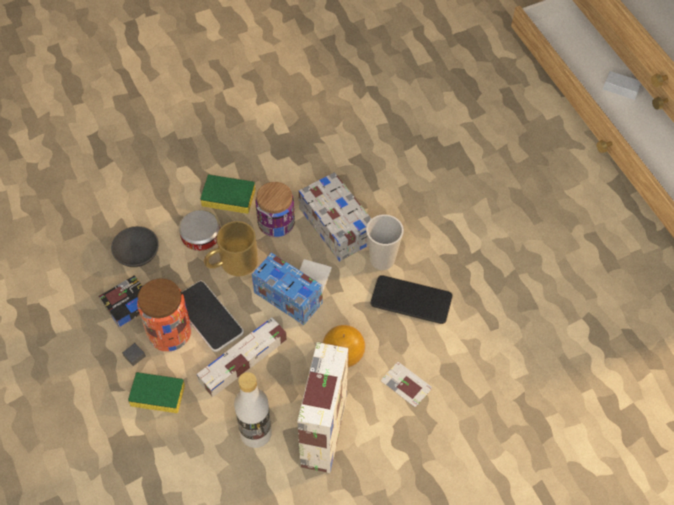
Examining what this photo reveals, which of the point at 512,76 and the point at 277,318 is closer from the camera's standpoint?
the point at 277,318

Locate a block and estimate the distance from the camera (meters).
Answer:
(133, 354), 1.961 meters

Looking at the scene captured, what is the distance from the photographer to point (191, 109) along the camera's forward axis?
2.315m

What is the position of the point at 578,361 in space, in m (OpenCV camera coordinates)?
(0.474, 0.214, 1.980)

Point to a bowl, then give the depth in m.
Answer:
(135, 247), 2.110 m

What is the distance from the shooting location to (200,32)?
2445 millimetres

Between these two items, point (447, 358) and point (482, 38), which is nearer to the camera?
point (447, 358)

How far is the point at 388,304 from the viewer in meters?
2.036

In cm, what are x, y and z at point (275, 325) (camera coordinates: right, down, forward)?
(-12.0, 14.3, 197.7)

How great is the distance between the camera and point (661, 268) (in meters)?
2.094

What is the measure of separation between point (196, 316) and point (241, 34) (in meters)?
0.780

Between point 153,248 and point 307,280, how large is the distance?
0.349 m

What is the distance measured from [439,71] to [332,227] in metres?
0.556

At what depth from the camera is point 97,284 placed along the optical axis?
2.066 metres

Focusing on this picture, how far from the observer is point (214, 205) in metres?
2.157

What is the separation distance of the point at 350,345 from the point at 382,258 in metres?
0.218

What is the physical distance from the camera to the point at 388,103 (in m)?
2.328

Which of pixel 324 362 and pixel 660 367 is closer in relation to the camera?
pixel 324 362

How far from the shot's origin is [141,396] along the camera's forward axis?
1903mm
